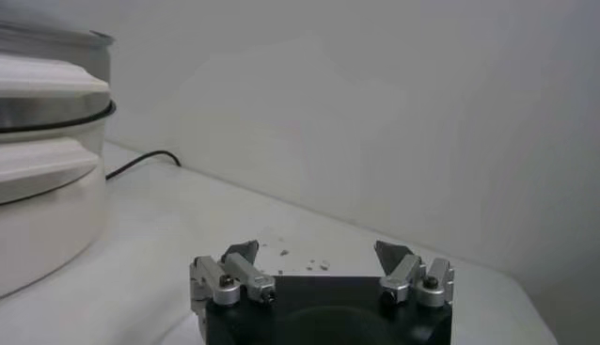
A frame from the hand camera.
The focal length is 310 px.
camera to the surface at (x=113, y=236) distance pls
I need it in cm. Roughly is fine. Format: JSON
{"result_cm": 37}
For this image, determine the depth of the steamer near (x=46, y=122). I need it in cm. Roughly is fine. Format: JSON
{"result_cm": 23}
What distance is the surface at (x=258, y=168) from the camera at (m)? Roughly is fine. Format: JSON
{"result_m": 0.56}
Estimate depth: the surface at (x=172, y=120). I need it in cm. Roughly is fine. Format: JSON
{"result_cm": 60}
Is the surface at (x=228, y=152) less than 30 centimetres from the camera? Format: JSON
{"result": false}
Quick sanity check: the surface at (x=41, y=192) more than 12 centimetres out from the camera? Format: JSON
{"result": true}
